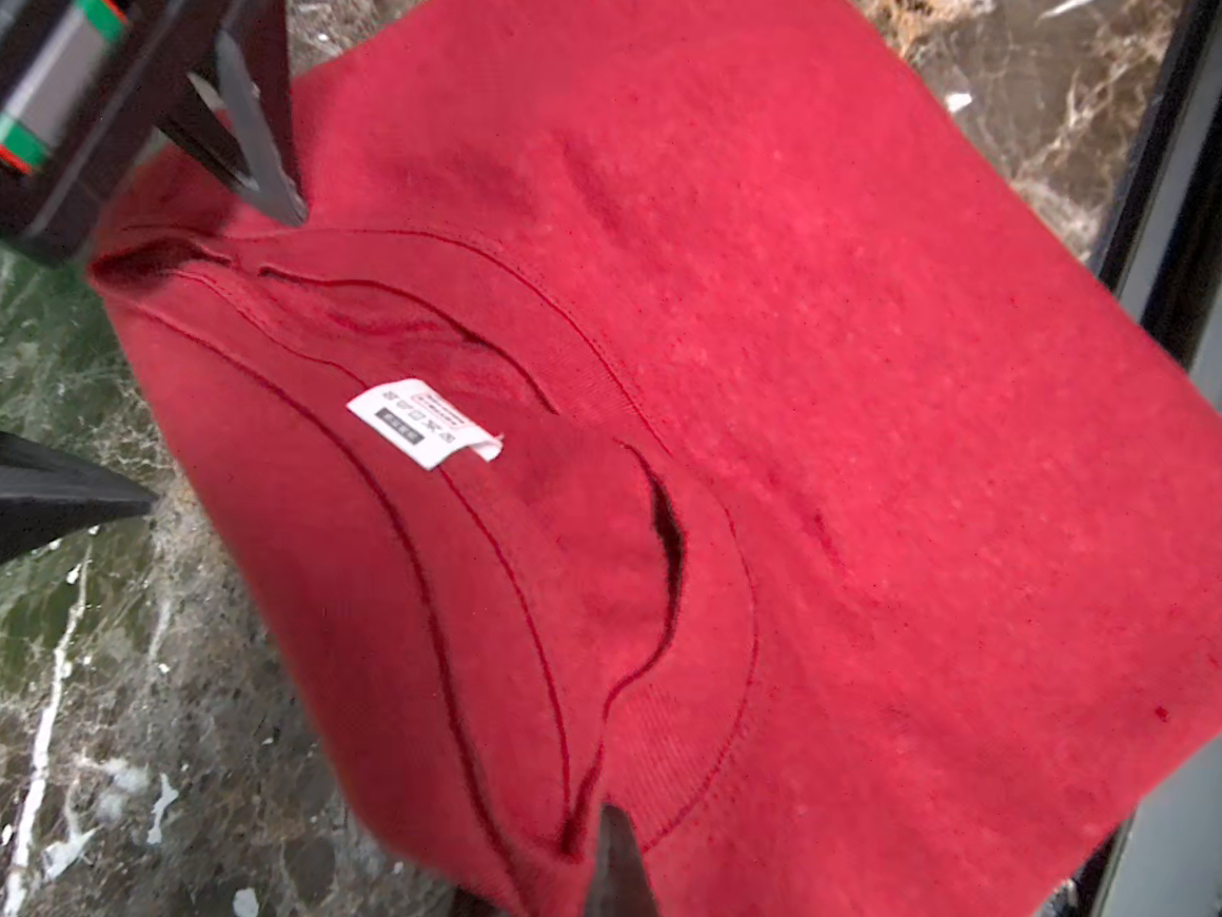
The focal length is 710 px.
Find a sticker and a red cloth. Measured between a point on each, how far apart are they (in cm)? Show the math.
Sticker: pixel (407, 410), depth ≈ 16.6 cm
Red cloth: pixel (870, 568), depth ≈ 16.7 cm
Difference across the image ≈ 11.4 cm
Depth difference = 16.7 - 16.6 = 0.1 cm
Distance = √(difference across the image² + depth difference²) = √(11.4² + 0.1²) = 11.4 cm
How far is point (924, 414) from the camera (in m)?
0.174
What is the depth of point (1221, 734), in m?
0.166
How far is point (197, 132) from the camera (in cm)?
16.8
